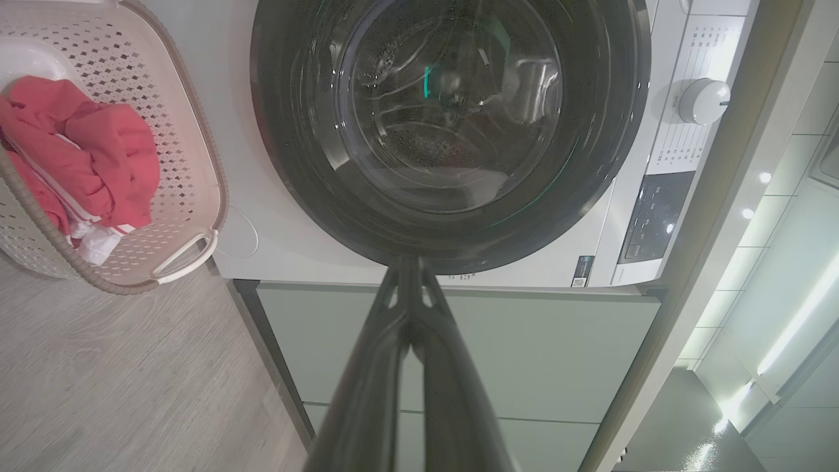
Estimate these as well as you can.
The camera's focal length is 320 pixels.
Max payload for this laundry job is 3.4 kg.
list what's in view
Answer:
washing machine, laundry basket, clothes, cabinet, countertop, floor, gripper
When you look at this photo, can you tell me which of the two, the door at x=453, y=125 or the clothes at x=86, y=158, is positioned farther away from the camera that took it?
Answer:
the door
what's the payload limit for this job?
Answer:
3.4 kg
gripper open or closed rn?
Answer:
It looks closed, with the fingertips together.
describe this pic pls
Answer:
A sideways view of a front-load washing machine under a counter, with a basket of clothes next to it and a gripper in the foreground.
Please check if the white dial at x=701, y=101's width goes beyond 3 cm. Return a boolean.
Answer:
true
